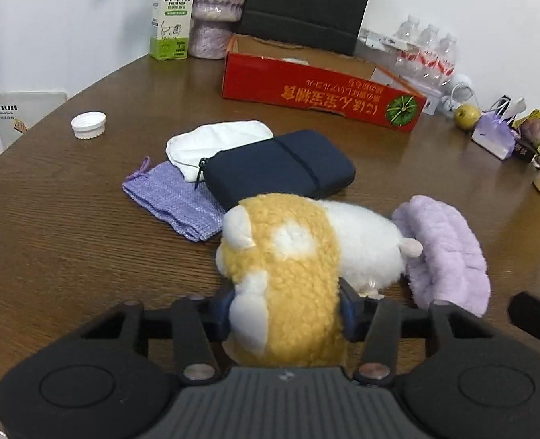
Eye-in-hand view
Please report the distance between the lens and the yellow-and-white plush toy near <289, 264>. No need to be exact. Answer: Approximately 126 mm.
Relative to the tabletop near <68, 244>, how far back does pixel <225, 73> sit? No need to be exact. Answer: Approximately 212 mm.
Say the depth of pixel <366, 316>. No need to be exact. Answer: Approximately 104 mm.
How far back is pixel <129, 103> relative to the purple fluffy cloth near <446, 248>, as seen by the camera? No need to be exact. Answer: Approximately 184 mm.
Taking 400 mm as the threshold, is pixel <522, 117> beyond it from the camera? Answer: Yes.
Estimate depth: pixel <128, 341>. No need to be exact. Answer: Approximately 72 mm.
How much distance lies between the tabletop near <68, 244> and the yellow-and-white plush toy near <289, 264>, point to point? No need to be exact. Answer: Approximately 159 mm.
